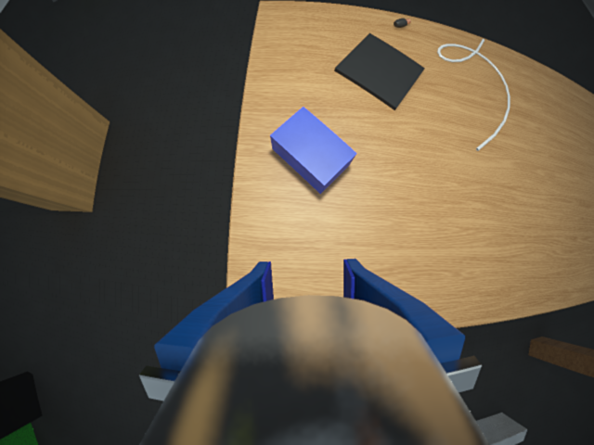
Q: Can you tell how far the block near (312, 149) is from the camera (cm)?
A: Roughly 30.7 cm.
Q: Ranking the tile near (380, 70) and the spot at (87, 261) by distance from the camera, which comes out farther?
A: the spot at (87, 261)
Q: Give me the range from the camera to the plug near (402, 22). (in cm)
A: 37.1 cm, roughly.
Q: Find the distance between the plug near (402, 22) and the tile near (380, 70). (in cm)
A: Somewhere around 12.9 cm.
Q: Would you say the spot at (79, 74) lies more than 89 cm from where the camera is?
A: yes
